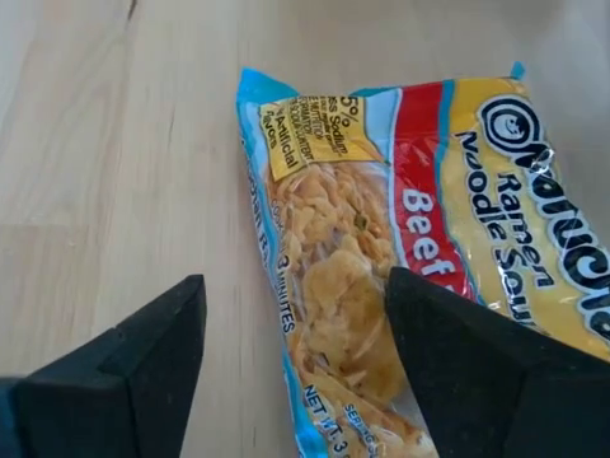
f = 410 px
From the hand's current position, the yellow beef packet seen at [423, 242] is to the right.
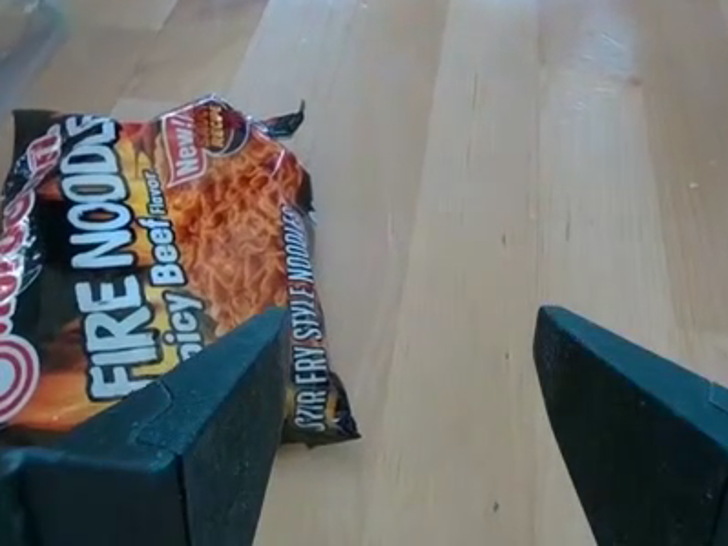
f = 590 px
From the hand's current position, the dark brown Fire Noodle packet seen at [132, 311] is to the left.
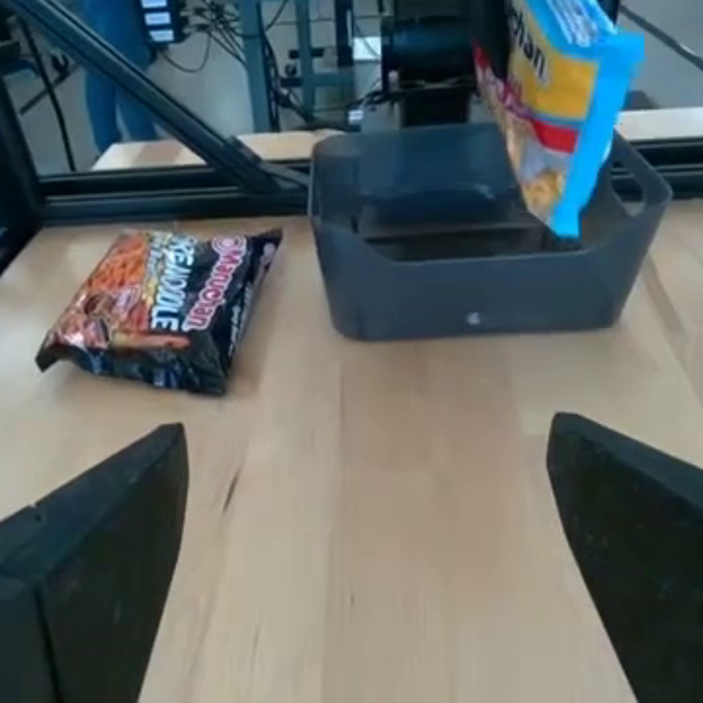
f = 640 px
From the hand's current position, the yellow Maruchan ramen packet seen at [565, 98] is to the right.
